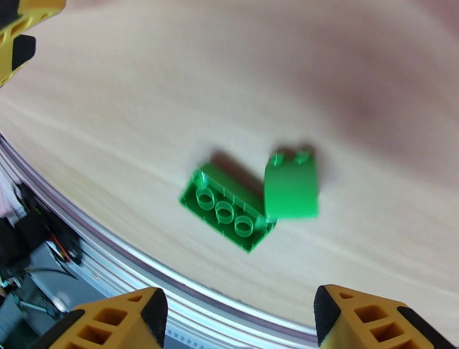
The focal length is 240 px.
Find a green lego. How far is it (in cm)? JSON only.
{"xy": [224, 204], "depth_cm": 15.8}
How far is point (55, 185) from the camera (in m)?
0.253
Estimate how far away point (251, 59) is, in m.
0.137
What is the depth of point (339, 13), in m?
0.109
